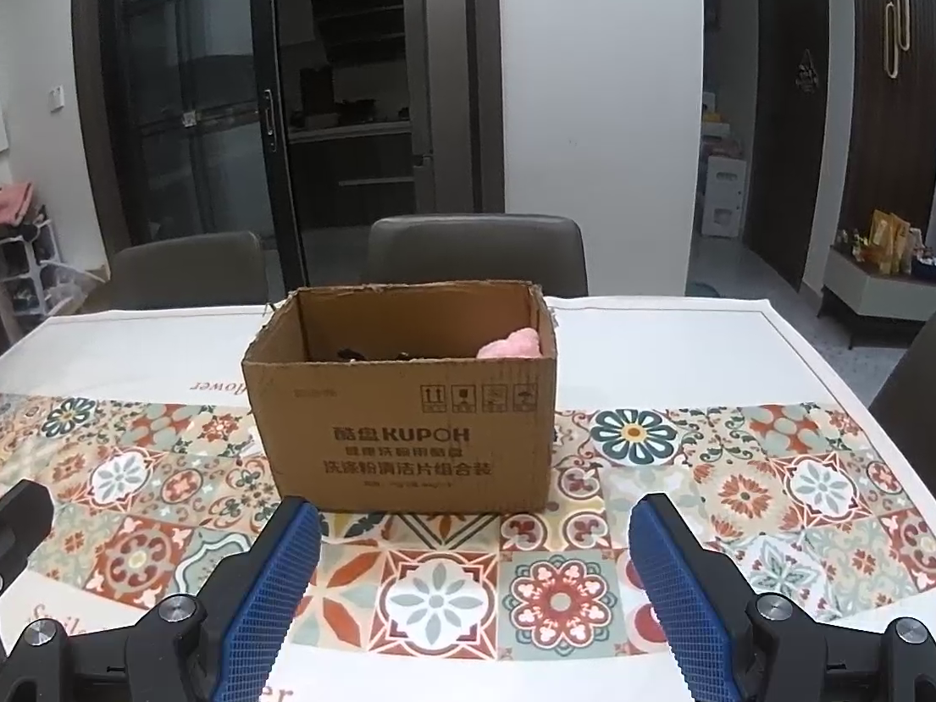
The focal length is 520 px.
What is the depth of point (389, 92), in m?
3.39
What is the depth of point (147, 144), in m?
1.59
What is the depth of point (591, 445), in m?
0.51
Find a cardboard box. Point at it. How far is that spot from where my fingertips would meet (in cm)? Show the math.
Where the fingertips would meet: pixel (478, 506), depth ≈ 12.9 cm
Cardboard box: pixel (445, 430), depth ≈ 38.3 cm
Forward = object depth - fingertip depth = 38.3 - 12.9 = 25.4 cm
Right of the fingertips ≈ -2.2 cm
Down from the fingertips ≈ 1.3 cm
Straight-line distance = √(forward² + right² + down²) = √(25.4² + (-2.2)² + 1.3²) = 25.5 cm
